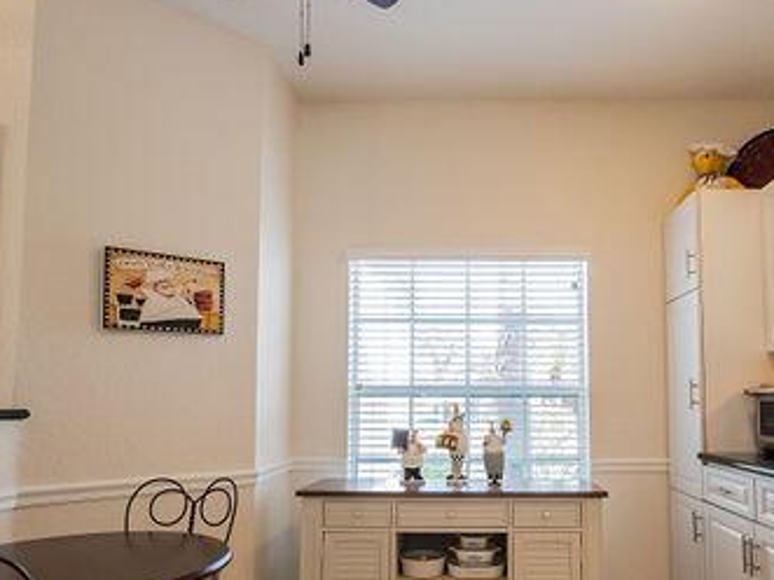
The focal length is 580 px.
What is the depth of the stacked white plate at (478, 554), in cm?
272.9
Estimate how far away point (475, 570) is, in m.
2.723
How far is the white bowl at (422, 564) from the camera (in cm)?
274.2
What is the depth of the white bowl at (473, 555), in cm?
272.9
